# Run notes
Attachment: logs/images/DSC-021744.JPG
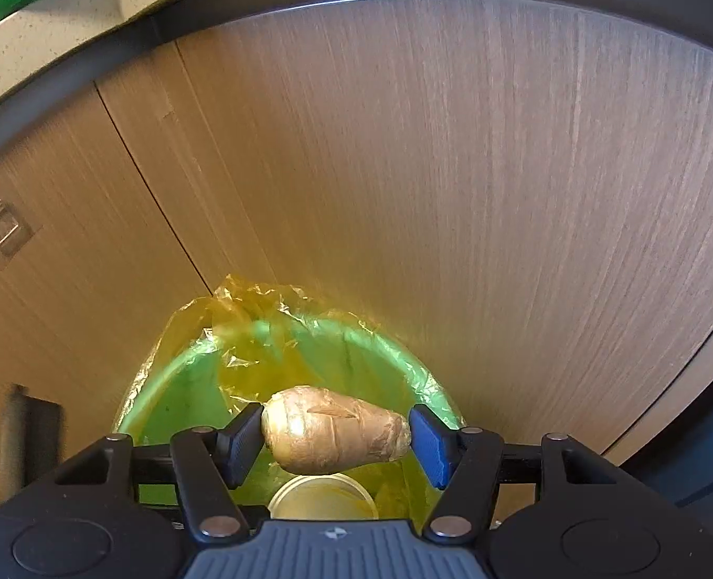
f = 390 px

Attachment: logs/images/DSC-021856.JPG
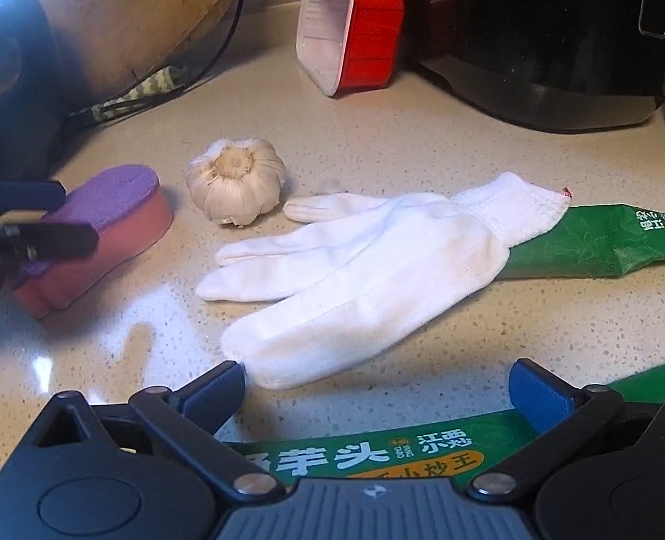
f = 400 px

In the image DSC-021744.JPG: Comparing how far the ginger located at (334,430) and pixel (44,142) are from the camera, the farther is pixel (44,142).
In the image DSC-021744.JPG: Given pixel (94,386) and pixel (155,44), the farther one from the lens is pixel (94,386).
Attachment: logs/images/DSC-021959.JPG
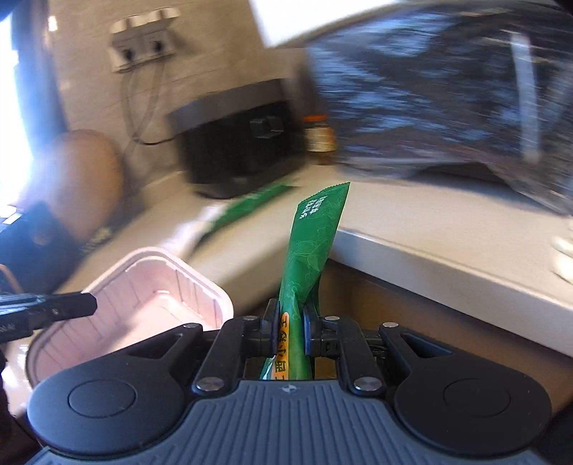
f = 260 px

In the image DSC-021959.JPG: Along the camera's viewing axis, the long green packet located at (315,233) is fourteen centimetres out.
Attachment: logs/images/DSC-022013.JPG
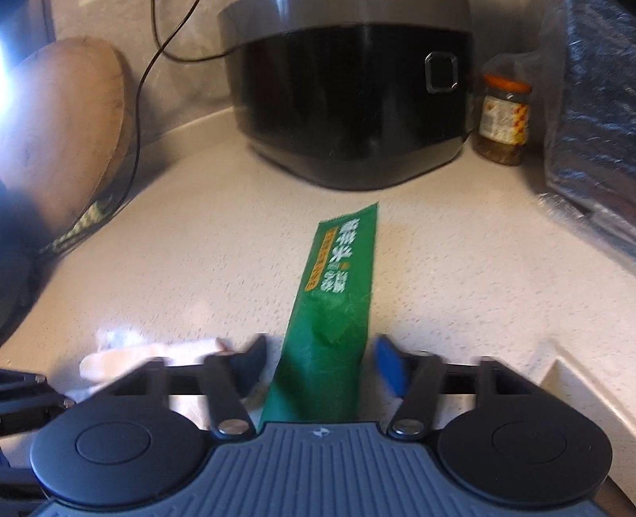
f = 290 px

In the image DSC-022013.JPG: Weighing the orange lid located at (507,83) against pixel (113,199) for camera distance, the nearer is the orange lid located at (507,83).
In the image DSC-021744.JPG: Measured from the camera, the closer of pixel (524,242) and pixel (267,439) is pixel (267,439).
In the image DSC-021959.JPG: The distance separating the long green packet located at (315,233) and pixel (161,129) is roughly seventy-seven centimetres.
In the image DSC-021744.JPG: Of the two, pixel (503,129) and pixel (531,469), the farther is pixel (503,129).
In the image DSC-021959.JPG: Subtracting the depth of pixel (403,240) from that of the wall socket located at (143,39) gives twenty-eight centimetres.
